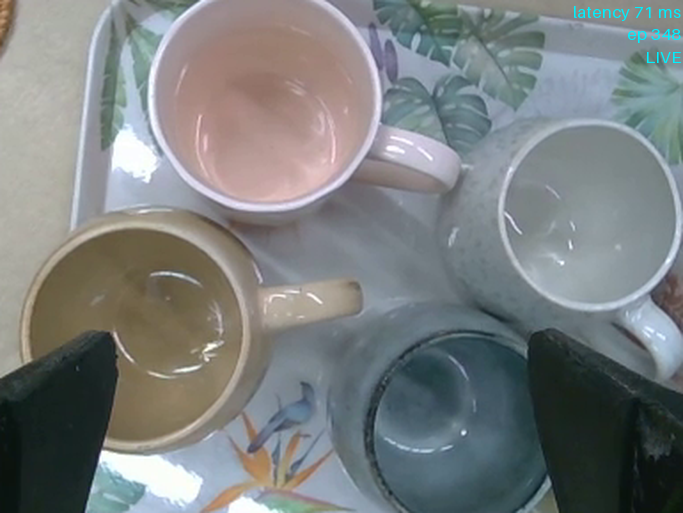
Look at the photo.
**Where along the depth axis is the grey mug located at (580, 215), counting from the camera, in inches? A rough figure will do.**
14in.

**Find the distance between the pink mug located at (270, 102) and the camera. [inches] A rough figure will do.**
13in.

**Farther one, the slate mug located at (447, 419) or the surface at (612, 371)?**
The slate mug located at (447, 419).

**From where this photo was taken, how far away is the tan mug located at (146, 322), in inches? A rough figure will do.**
13in.

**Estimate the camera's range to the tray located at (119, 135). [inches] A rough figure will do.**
14in.

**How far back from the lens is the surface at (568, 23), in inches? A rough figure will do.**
14in.

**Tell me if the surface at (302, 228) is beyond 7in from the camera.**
Yes.

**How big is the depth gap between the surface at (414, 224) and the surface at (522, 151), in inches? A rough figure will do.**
3in.

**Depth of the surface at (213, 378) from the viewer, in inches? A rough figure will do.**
12in.

